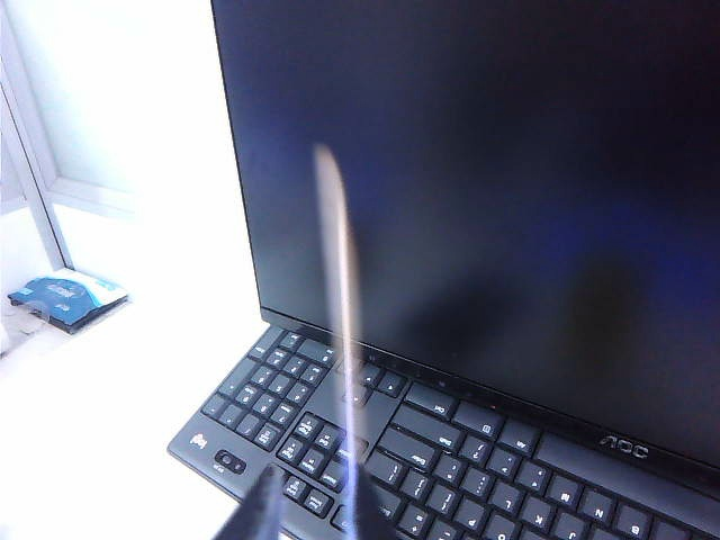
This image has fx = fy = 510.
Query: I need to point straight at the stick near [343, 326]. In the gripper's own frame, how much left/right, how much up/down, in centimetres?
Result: left by 1.3 centimetres, down by 15.6 centimetres
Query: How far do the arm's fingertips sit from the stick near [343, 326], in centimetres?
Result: ~28.7 centimetres
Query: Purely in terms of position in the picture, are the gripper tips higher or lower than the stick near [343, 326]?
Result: lower
